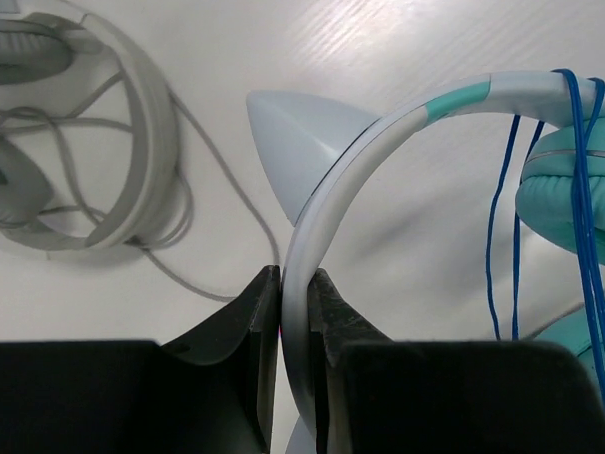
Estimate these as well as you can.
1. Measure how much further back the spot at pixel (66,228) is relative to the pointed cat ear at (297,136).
~20.8 cm
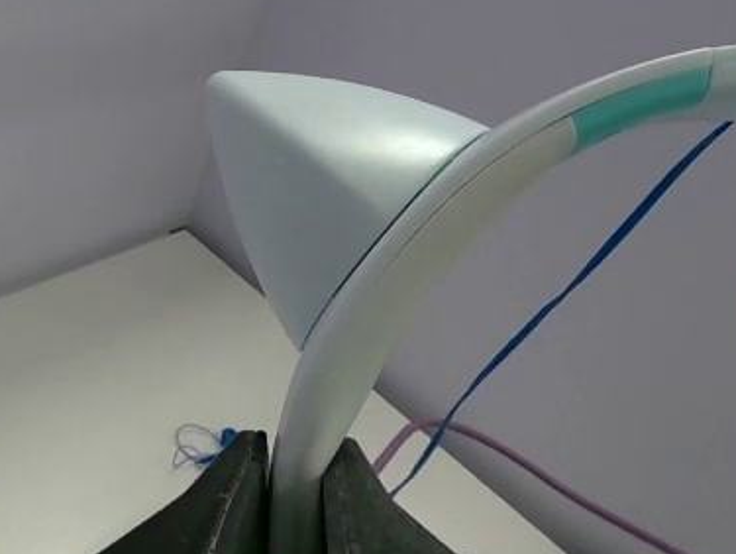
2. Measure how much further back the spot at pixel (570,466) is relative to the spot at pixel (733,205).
~15.9 cm
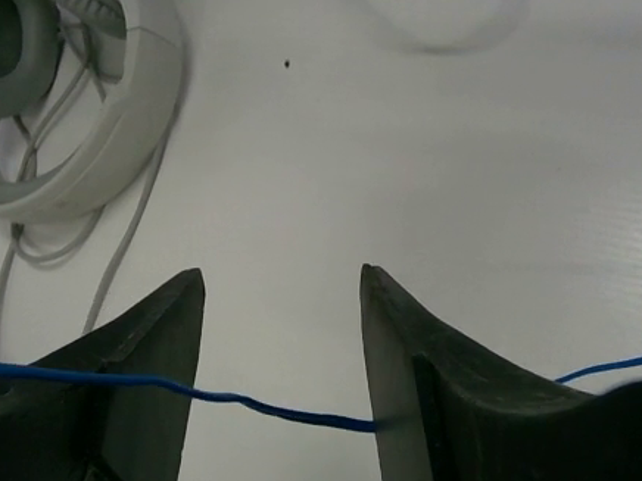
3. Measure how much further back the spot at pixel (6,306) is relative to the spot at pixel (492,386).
~29.9 cm
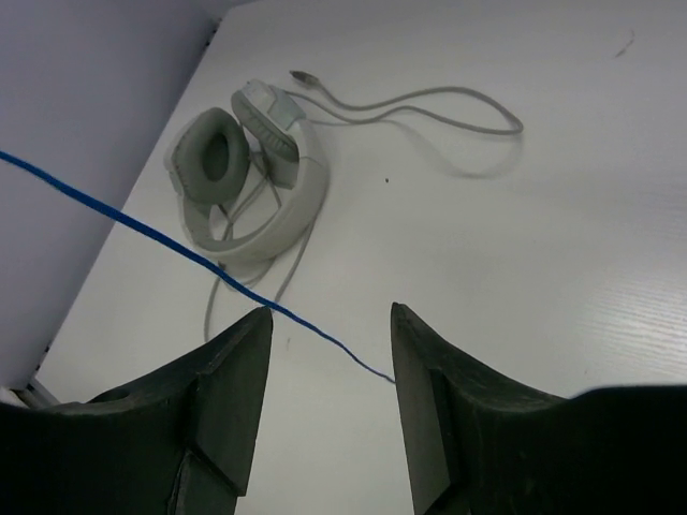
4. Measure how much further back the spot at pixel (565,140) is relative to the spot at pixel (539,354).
~5.1 cm
